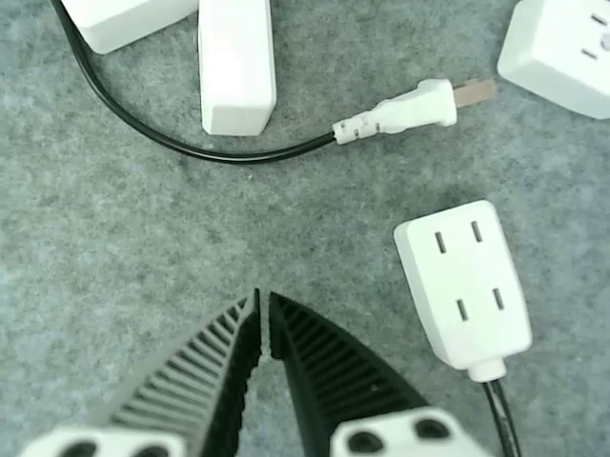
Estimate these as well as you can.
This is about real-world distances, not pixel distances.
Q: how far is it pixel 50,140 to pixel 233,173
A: Roughly 7.3 centimetres
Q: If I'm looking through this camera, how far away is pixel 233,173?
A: Roughly 18.0 centimetres
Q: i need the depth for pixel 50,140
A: Roughly 17.4 centimetres
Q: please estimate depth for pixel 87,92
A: Roughly 17.6 centimetres
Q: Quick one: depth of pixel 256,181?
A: Roughly 18.1 centimetres
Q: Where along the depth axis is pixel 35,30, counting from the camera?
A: Roughly 17.3 centimetres
